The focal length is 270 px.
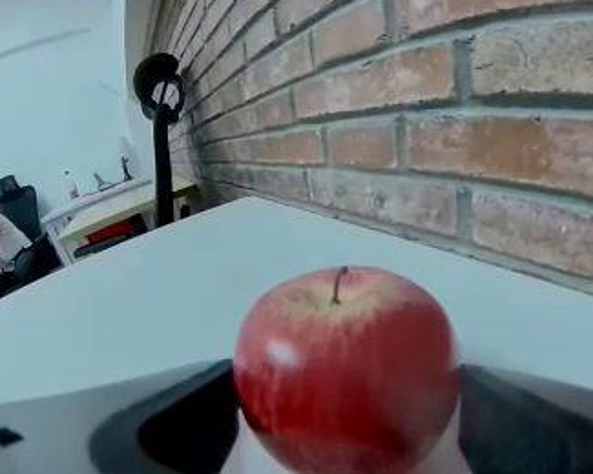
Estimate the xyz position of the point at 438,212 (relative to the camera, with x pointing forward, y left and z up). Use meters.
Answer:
(0.225, -0.127, 0.023)

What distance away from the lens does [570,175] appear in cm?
12.0

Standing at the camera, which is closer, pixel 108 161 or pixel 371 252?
pixel 371 252

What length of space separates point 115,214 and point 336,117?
1.014 m

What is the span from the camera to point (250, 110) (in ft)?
1.574

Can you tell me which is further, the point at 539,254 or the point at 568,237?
the point at 539,254

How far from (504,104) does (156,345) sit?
321mm

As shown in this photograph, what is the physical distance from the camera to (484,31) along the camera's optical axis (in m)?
0.132

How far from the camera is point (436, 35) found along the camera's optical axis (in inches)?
6.42

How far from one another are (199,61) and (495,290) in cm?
78.4

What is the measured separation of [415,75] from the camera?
0.194 meters

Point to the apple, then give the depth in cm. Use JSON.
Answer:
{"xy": [343, 374], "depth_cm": 6.1}

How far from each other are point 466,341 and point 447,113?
0.558 ft

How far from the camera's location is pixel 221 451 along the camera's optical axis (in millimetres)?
77

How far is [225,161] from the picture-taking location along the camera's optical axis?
27.74 inches

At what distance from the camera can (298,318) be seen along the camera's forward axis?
0.242 feet

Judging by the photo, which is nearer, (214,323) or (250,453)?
(250,453)

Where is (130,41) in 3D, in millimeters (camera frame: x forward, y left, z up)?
(996, 755, 827)
